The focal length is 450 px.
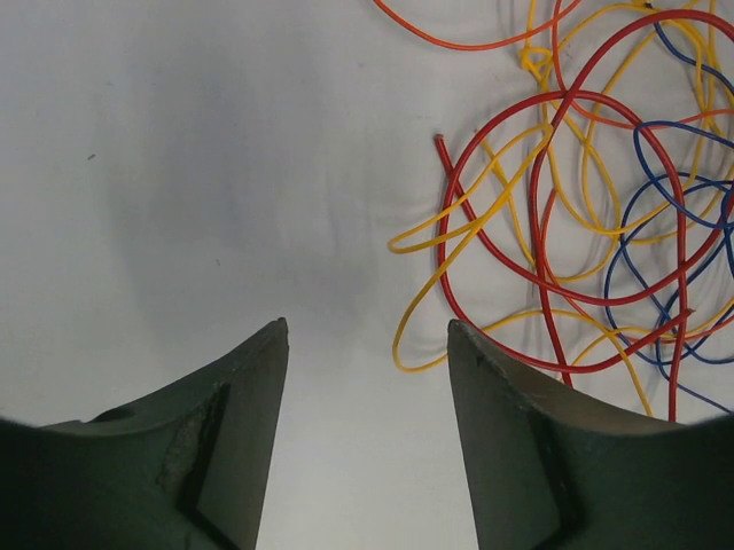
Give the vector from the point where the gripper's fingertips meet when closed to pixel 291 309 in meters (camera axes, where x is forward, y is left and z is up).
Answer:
(0.031, 0.030, 0.005)

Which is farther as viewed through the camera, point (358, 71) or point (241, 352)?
point (358, 71)

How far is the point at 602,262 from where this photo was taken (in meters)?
0.210

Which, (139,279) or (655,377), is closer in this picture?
(139,279)

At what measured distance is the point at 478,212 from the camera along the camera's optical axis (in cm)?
19.0

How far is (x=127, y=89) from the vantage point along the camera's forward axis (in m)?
0.152

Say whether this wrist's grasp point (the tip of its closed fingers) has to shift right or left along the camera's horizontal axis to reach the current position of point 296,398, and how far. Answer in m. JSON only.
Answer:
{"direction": "left", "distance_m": 0.030}

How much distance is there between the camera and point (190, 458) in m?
0.071

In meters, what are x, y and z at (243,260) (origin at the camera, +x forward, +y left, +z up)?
(0.173, 0.049, 0.007)

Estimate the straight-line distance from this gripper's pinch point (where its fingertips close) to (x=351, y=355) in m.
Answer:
0.045

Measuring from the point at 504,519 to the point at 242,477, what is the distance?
0.056m

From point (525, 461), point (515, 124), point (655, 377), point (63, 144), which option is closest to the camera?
point (525, 461)

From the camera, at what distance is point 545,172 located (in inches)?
7.63

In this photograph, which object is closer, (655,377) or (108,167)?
(108,167)

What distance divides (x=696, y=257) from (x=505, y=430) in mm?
174

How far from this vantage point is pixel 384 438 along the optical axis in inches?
8.00

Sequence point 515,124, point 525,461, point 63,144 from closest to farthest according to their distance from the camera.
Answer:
point 525,461 < point 63,144 < point 515,124

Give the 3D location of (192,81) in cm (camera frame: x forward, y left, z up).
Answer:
(15.6, 6.3, 6.9)

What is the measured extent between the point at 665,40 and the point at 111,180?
231 mm

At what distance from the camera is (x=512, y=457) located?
8.3 centimetres

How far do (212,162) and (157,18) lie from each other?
4.9 centimetres

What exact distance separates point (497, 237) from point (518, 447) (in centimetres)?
12.8

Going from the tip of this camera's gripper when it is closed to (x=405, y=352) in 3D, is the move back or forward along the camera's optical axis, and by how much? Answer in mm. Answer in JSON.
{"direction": "forward", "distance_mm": 47}

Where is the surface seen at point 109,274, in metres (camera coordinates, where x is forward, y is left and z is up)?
(0.163, 0.096, 0.002)

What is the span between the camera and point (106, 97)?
0.151 m

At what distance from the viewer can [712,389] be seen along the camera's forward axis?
0.244 m

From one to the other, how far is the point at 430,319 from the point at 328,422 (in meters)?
0.063
